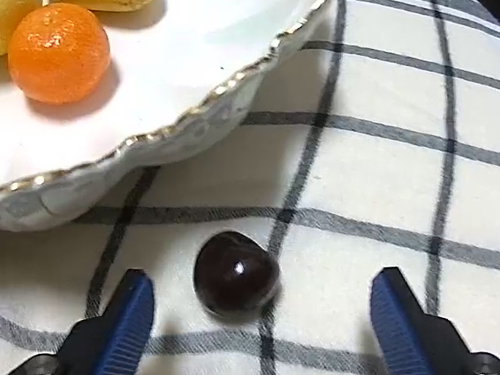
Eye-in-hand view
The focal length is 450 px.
If this photo were printed on thin paper and viewed from the front, which side would the checked cloth at 402,131 be on, left or right?
=> Right
After a quarter turn to the right, which edge would the checked cloth at 402,131 be closer to, the top or bottom?
=> Bottom
